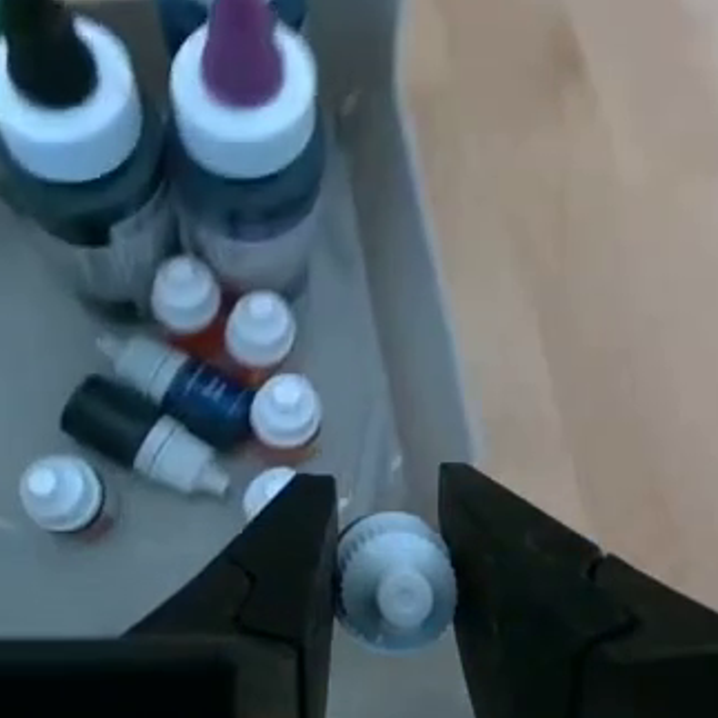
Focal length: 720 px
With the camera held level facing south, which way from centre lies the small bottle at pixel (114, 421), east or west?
east

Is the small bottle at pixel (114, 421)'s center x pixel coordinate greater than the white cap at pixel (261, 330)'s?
no

